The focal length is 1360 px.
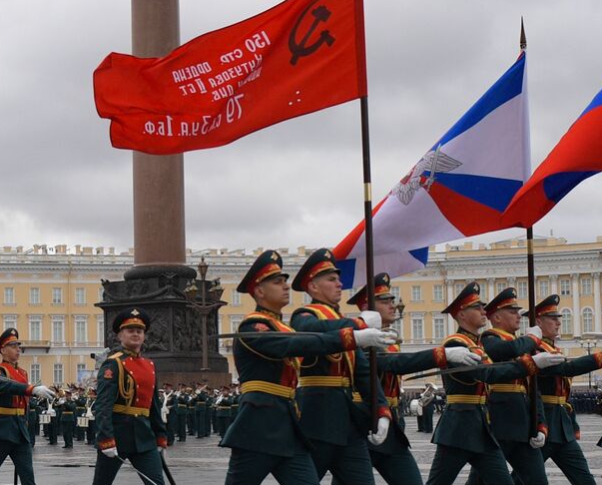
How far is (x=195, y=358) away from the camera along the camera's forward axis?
32687mm

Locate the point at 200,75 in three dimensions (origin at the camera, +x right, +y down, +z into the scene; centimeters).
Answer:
(-69, -115, 933)

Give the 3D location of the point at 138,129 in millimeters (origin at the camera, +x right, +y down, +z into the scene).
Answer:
(-1133, -791, 9541)

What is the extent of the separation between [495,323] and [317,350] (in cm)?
295

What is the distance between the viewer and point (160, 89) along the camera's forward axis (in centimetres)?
947

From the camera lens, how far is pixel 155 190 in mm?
32237

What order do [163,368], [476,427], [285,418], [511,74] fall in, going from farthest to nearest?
1. [163,368]
2. [511,74]
3. [476,427]
4. [285,418]

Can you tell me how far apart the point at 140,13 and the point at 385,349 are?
2547 centimetres

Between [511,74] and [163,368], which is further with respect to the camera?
[163,368]

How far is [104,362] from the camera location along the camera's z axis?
10744mm

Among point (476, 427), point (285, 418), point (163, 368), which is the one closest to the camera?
point (285, 418)

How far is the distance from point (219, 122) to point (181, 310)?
913 inches

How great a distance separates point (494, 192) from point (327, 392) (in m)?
3.60

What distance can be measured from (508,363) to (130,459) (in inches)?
140

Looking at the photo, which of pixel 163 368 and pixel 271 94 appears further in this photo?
pixel 163 368

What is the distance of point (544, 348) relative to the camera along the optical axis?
9.84 metres

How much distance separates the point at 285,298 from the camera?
304 inches

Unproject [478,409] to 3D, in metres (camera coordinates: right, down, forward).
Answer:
(1.17, 1.10, 9.00)

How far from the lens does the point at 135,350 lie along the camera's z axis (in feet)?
35.7

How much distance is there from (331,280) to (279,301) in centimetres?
33

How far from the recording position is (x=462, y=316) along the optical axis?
31.8 ft

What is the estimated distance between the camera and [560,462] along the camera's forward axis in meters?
10.2
